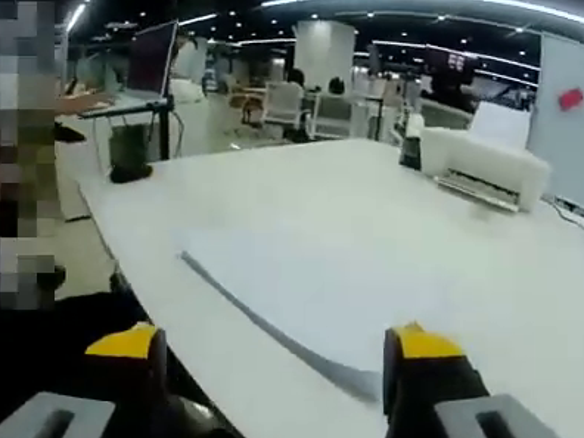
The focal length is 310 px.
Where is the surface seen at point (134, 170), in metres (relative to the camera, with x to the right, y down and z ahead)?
(-0.338, -0.101, 0.602)

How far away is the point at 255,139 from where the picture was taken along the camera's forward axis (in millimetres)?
4353

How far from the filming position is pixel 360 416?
0.207 m

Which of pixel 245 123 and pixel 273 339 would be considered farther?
pixel 245 123

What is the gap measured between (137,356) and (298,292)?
0.274m

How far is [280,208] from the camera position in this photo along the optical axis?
56.0 centimetres

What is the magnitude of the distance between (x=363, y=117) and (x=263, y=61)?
95.11 inches

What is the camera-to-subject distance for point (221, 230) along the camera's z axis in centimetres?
46.0

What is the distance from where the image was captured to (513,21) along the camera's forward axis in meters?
3.212

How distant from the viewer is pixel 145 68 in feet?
2.749

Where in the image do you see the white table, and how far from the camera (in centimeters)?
(509, 277), 40.4 centimeters

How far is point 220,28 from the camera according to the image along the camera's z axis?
4570 millimetres

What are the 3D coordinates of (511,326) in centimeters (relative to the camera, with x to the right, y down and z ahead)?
(27.6, 14.1, 30.3)

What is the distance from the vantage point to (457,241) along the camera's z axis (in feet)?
1.682

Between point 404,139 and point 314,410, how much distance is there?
0.919 meters

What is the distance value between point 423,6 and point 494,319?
546.0 centimetres

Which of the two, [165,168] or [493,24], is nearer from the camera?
[165,168]
